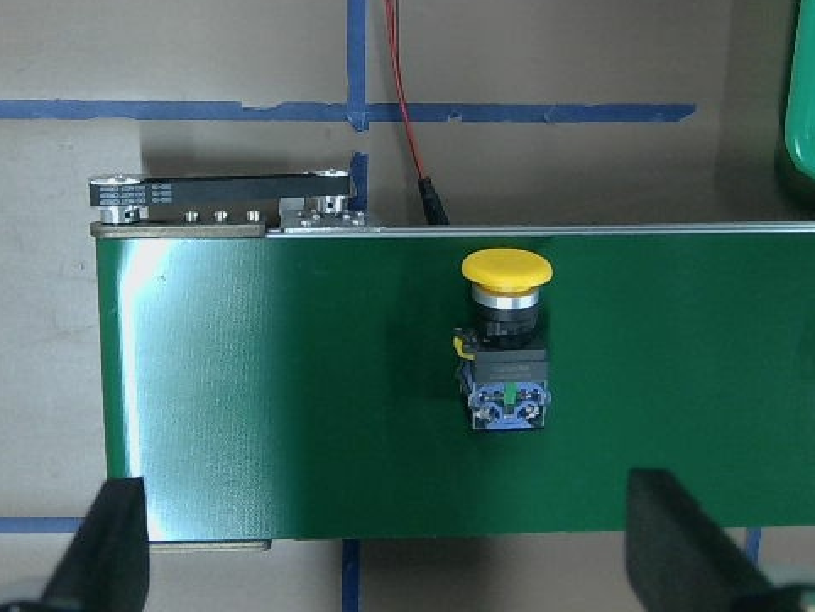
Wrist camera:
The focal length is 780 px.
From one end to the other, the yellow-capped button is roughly 3.9 centimetres.
